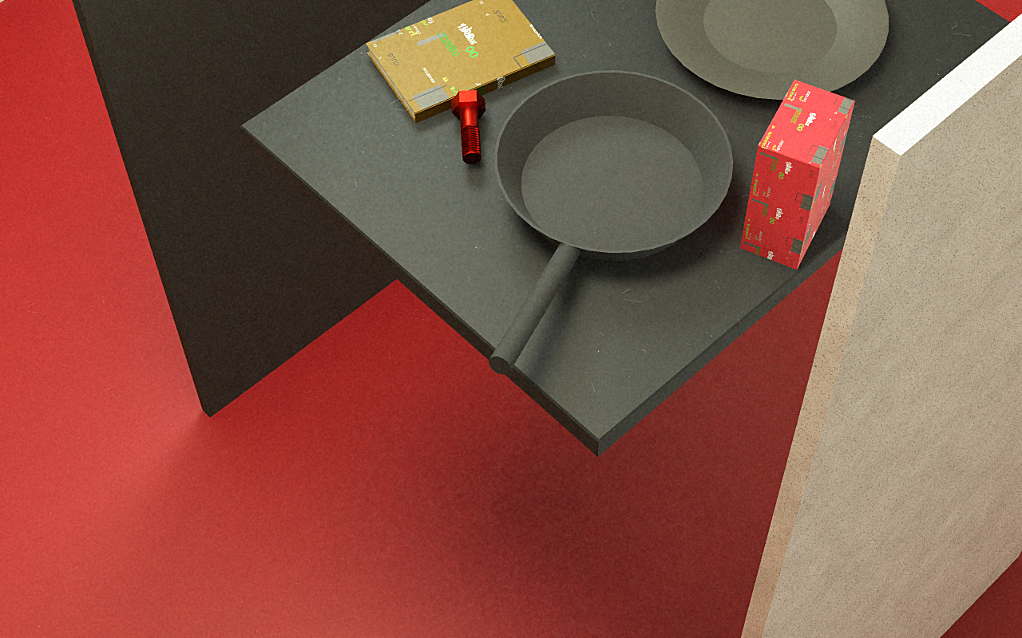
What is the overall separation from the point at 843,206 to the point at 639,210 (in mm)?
208

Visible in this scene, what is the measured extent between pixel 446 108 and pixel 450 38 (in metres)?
0.091

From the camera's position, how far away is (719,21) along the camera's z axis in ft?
5.879

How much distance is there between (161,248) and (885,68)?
1.023m

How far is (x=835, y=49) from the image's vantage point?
5.783ft

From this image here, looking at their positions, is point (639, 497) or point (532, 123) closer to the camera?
point (532, 123)

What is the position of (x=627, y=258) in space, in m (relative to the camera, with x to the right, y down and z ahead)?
(0.115, -0.060, 1.599)

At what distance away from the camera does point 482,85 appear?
67.95 inches

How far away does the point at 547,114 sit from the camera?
5.553 ft

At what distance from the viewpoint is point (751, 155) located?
1686 mm

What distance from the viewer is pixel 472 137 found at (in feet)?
5.481

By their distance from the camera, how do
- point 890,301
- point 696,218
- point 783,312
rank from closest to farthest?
point 890,301, point 696,218, point 783,312

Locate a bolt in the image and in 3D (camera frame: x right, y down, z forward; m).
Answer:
[469,118], at (-0.044, -0.209, 1.685)

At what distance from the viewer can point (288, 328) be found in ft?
8.522

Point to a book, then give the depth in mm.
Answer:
(459, 55), 1750 mm

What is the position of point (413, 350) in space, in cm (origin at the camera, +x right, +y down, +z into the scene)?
(-16.1, 5.2, 266.3)

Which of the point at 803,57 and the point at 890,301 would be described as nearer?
the point at 890,301

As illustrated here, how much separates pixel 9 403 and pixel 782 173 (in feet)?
5.118

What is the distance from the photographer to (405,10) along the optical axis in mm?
2295
